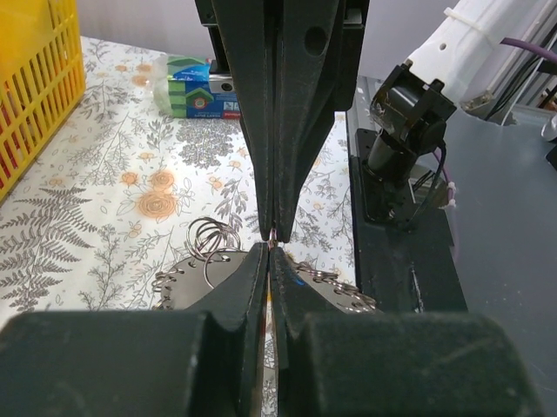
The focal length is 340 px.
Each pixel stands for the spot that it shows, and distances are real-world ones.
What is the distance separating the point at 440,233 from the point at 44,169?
1.627 ft

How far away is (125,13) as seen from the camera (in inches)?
24.89

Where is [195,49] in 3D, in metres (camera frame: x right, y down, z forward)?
(-0.150, -0.318, 0.665)

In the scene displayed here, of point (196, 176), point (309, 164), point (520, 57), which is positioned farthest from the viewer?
point (520, 57)

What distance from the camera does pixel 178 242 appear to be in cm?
36.6

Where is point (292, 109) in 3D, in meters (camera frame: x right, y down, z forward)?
(0.008, -0.039, 0.130)

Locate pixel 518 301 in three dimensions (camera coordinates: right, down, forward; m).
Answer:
(0.281, 0.103, 0.384)

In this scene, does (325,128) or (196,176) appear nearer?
(325,128)

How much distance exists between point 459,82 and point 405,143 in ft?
0.273

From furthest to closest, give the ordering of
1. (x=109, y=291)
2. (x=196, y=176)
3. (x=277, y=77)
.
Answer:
(x=196, y=176), (x=109, y=291), (x=277, y=77)

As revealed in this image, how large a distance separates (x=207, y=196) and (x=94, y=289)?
161 millimetres

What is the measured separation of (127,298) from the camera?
317 millimetres

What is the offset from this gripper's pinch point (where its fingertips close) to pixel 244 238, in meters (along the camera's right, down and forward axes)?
(-0.030, 0.012, 0.234)

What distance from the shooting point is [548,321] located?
0.373 meters

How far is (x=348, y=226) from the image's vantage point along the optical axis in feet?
1.375

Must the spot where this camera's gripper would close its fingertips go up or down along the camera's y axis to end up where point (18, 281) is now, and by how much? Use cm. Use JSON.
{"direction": "down", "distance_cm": 4.6}

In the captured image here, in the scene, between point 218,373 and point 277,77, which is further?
point 277,77

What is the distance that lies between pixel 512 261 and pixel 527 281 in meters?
0.030

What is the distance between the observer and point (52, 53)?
40.0 cm

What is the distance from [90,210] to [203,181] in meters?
0.132

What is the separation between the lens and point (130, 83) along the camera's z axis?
554mm

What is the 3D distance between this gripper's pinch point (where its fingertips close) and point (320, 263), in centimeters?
23.7

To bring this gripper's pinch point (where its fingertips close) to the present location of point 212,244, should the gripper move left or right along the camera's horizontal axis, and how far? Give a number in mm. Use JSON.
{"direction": "left", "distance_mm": 62}

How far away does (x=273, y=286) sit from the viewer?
0.098 meters

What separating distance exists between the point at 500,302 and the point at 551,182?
307 millimetres

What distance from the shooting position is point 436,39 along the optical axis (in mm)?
363

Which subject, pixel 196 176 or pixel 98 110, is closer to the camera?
pixel 196 176
